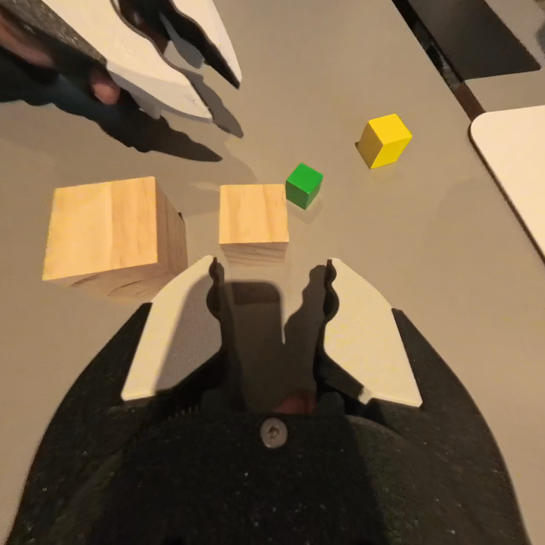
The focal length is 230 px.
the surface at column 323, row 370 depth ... 0.07m
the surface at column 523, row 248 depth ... 0.17m
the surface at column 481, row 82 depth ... 0.23m
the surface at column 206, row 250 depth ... 0.17m
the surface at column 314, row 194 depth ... 0.17m
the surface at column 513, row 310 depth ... 0.16m
